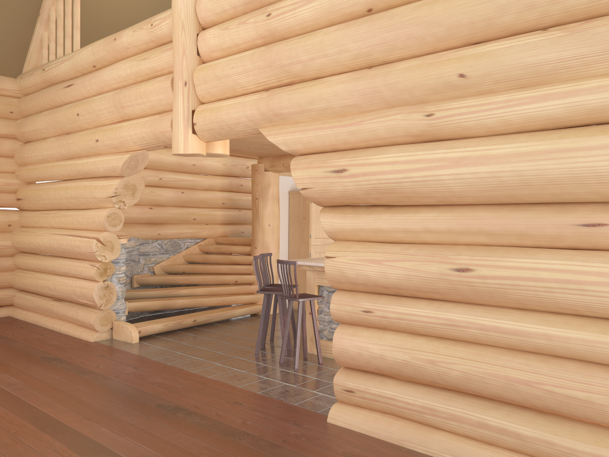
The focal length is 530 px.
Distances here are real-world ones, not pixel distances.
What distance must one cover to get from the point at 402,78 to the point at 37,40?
7.83 metres

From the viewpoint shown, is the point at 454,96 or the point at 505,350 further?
the point at 454,96

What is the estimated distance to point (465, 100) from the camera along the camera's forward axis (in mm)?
4056

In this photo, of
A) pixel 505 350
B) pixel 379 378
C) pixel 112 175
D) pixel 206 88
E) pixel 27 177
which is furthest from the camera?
pixel 27 177

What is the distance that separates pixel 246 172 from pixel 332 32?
6901mm

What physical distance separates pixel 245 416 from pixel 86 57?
6.00 m

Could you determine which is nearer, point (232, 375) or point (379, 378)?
point (379, 378)

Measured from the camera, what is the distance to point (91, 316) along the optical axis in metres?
7.86

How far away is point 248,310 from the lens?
32.0ft

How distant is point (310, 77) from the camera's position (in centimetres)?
516

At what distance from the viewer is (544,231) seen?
3.69 m

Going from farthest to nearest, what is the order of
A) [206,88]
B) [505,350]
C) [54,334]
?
[54,334]
[206,88]
[505,350]

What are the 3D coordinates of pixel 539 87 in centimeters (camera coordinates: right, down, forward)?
(165, -99, 371)

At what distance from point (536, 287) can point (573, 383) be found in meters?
0.66

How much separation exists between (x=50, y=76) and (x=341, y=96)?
6281 millimetres

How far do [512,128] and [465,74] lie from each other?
1.78ft

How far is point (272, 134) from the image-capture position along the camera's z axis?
5390 mm

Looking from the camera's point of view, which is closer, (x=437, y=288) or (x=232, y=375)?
(x=437, y=288)

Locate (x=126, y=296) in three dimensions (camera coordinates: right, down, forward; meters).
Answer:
(-3.02, 1.15, 8.98)

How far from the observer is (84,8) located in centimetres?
965

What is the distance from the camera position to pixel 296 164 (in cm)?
509

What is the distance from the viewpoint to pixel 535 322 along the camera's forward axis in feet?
12.1

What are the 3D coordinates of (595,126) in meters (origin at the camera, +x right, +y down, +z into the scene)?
(1.93, -0.68, 3.50)
